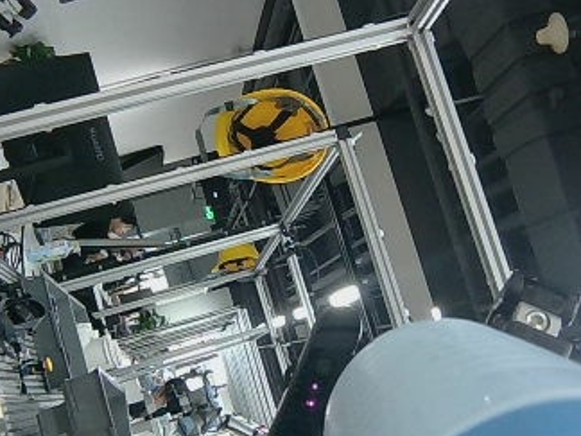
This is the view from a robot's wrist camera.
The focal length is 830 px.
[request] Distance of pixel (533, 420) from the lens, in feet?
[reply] approx. 0.7 feet
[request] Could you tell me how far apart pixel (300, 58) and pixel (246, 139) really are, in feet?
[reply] approx. 2.3 feet
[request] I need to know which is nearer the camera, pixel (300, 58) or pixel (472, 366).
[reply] pixel (472, 366)
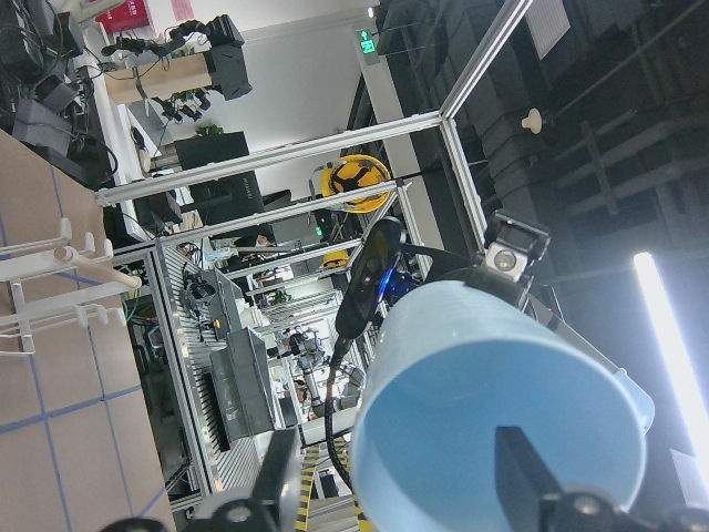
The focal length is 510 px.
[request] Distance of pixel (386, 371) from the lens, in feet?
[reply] approx. 0.5 feet
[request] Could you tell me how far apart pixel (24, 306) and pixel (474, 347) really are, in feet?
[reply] approx. 2.5 feet
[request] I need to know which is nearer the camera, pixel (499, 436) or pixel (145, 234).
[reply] pixel (499, 436)
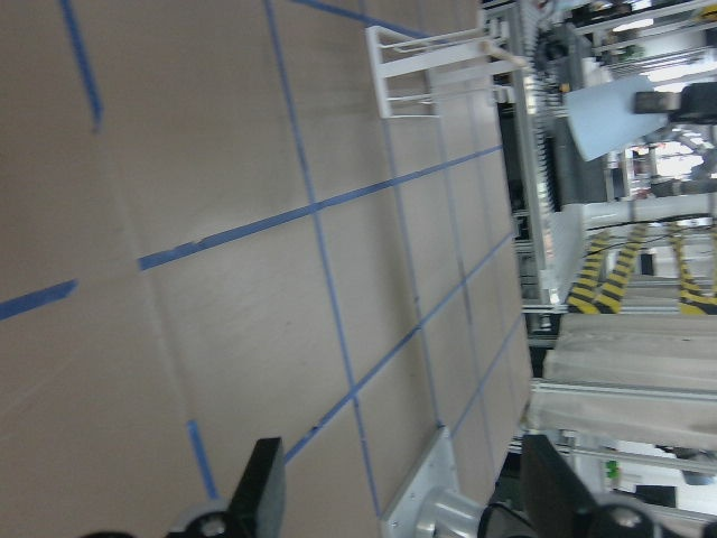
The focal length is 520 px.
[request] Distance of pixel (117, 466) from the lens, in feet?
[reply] approx. 1.2 feet
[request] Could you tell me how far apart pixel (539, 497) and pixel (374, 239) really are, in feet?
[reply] approx. 2.0 feet
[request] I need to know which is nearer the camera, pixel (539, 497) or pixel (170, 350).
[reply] pixel (539, 497)
